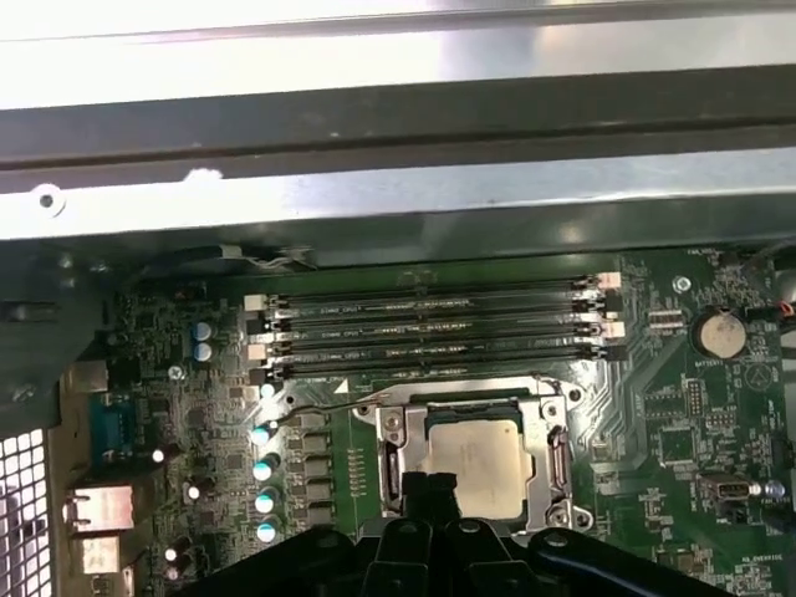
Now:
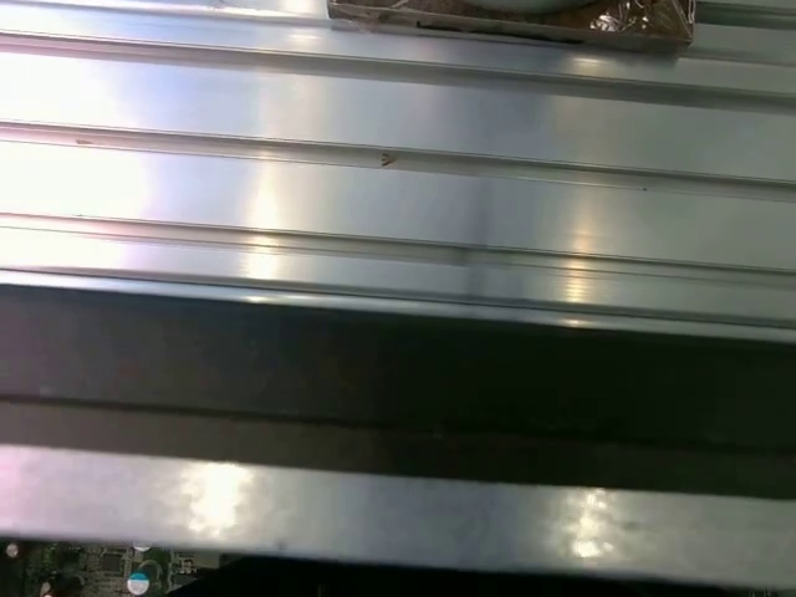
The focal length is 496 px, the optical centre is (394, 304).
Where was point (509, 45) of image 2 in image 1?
out of view
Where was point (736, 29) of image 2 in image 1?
out of view
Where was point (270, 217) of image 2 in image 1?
hidden
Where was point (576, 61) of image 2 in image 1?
out of view
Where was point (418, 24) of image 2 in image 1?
out of view
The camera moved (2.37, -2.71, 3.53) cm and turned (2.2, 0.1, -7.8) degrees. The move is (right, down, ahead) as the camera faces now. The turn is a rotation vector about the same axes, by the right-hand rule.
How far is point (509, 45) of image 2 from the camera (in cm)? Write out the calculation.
Match in image 1: out of view, so can't triangulate
Depth ≈ 22.0 cm
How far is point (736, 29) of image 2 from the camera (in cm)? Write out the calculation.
Match in image 1: out of view, so can't triangulate
Depth ≈ 22.0 cm
